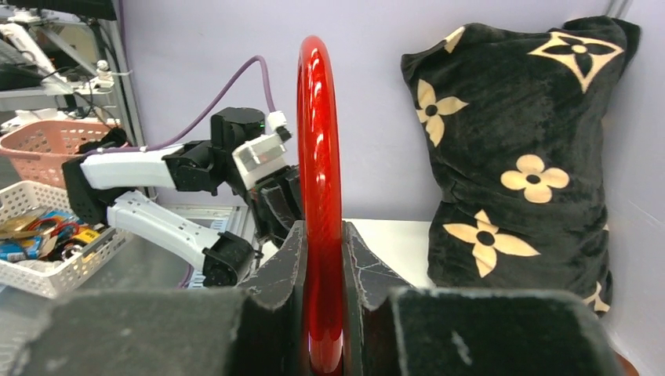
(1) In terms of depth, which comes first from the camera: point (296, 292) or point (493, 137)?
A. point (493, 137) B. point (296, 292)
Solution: B.
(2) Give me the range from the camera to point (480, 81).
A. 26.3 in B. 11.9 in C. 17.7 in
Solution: A.
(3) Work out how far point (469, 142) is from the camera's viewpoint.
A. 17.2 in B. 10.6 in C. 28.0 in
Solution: C.
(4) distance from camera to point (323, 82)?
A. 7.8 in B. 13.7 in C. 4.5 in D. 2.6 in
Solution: C.
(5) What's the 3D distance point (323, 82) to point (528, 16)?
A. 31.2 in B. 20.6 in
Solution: A.
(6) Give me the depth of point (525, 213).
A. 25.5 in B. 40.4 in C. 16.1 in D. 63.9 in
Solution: A.
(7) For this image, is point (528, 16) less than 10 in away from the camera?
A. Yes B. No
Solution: B.
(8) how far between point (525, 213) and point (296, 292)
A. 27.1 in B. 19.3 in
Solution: A.
